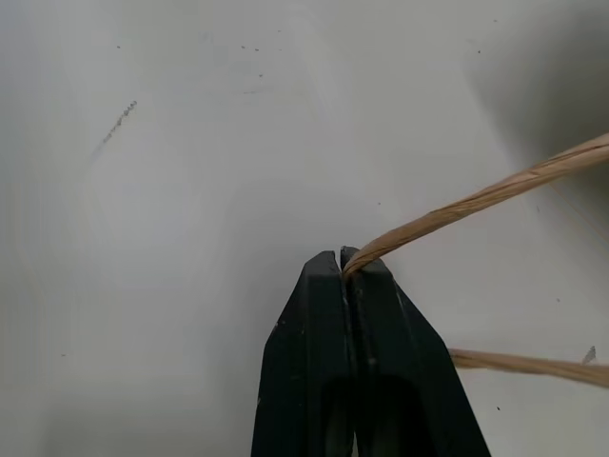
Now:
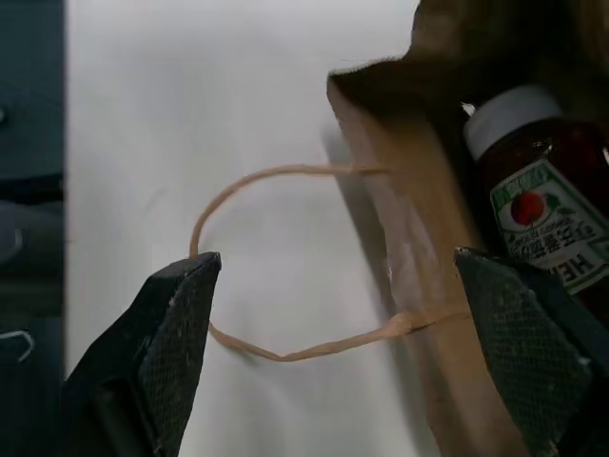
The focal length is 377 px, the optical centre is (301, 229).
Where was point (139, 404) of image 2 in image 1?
on the gripper
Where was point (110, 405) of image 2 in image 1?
on the gripper
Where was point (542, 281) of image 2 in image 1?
on the gripper
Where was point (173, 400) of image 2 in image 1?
on the gripper
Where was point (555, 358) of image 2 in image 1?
on the gripper
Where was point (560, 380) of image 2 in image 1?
on the gripper
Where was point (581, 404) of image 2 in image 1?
on the gripper
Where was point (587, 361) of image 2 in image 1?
on the gripper
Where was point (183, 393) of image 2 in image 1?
on the gripper
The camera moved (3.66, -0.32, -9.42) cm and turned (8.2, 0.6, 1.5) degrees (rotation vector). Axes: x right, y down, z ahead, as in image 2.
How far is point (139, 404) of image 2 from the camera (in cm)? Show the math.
In image 1: it moves with the camera, so can't triangulate
Depth ≈ 5.9 cm
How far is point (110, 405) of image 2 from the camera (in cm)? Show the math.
In image 1: it moves with the camera, so can't triangulate
Depth ≈ 5.5 cm
